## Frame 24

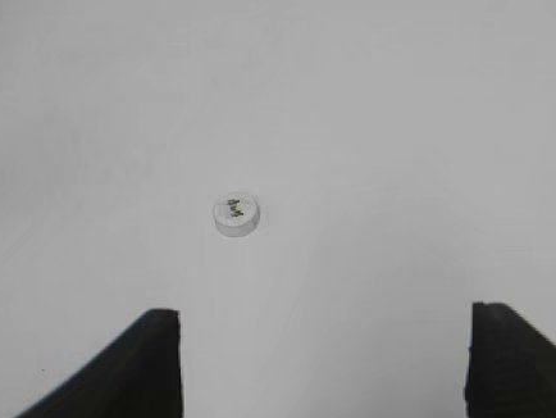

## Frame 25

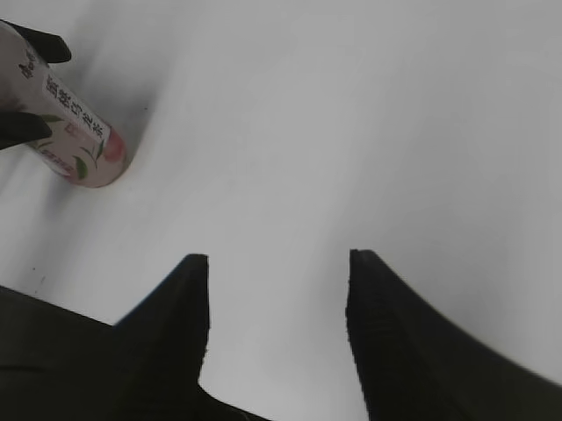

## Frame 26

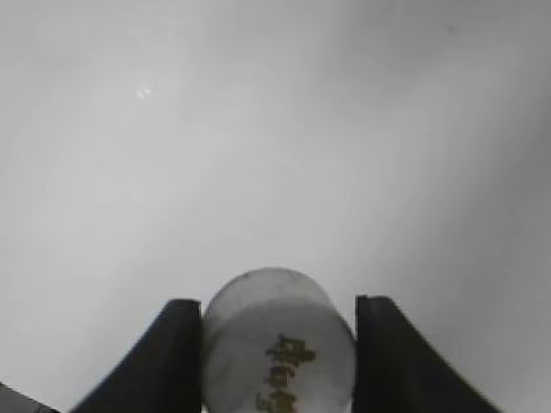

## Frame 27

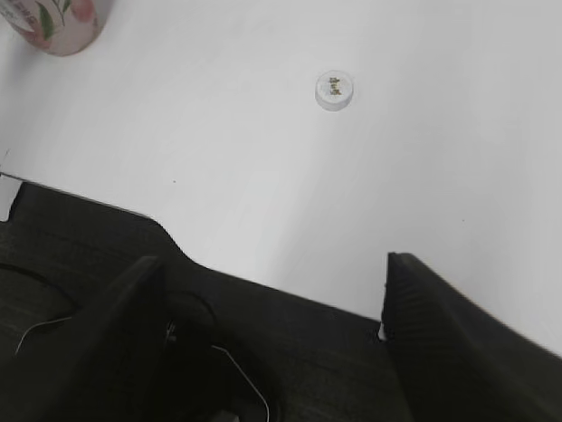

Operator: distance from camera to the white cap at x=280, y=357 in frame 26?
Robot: about 11.1 cm
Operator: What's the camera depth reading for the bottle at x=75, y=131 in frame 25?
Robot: about 34.0 cm
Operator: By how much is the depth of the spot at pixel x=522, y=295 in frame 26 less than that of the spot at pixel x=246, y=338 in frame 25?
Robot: 12.6 cm
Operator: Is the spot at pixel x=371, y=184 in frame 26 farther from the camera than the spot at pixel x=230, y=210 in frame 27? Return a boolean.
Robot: false
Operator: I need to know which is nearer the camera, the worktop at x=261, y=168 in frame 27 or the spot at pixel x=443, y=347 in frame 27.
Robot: the spot at pixel x=443, y=347 in frame 27
